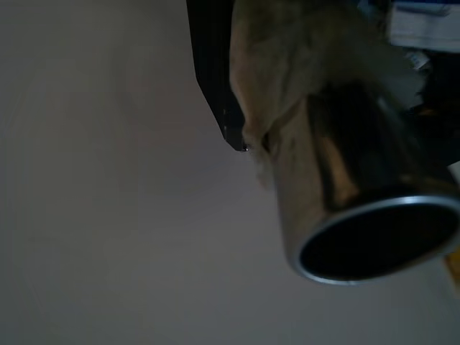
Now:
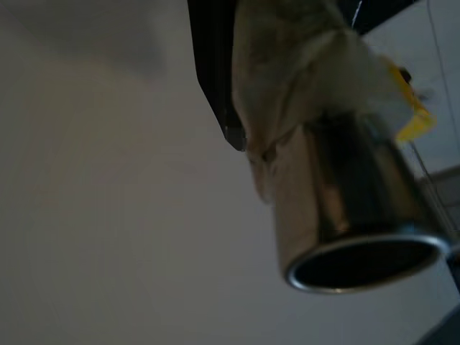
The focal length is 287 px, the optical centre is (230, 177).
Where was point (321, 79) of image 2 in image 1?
on the gripper
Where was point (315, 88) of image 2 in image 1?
on the gripper
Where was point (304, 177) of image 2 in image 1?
on the gripper
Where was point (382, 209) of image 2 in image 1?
on the gripper
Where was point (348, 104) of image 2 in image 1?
on the gripper
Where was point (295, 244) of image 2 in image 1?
on the gripper
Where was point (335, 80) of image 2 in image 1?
on the gripper
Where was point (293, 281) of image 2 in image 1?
on the gripper
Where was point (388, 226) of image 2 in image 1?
on the gripper
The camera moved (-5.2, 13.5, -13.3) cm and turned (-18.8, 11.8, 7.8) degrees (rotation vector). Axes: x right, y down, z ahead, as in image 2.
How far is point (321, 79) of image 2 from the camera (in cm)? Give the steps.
Same point in image 1: it moves with the camera, so can't triangulate
Estimated depth ≈ 6.1 cm
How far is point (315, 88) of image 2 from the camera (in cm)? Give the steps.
Same point in image 1: it moves with the camera, so can't triangulate
Estimated depth ≈ 6.1 cm
